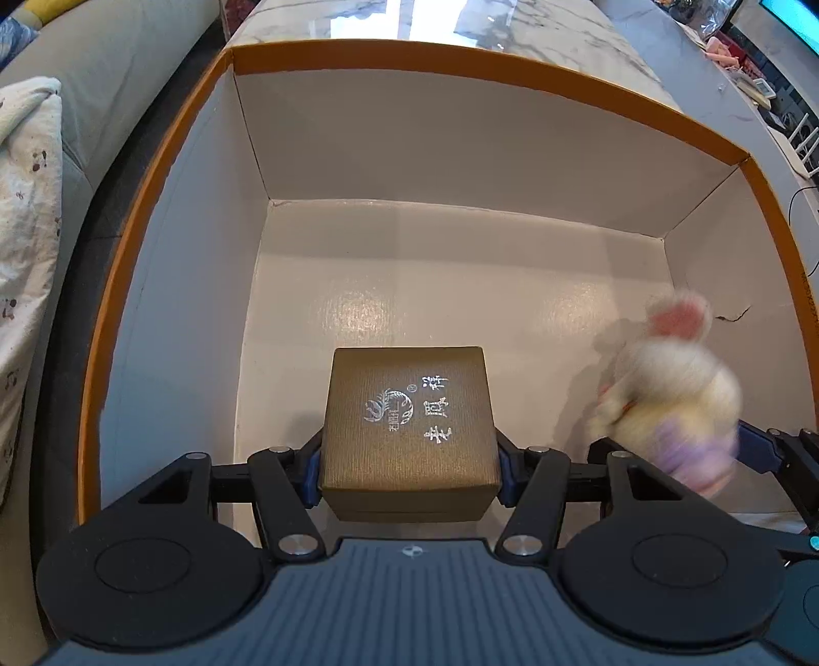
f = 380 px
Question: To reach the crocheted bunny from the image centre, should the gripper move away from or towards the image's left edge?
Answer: away from

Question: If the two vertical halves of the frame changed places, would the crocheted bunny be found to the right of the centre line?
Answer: no

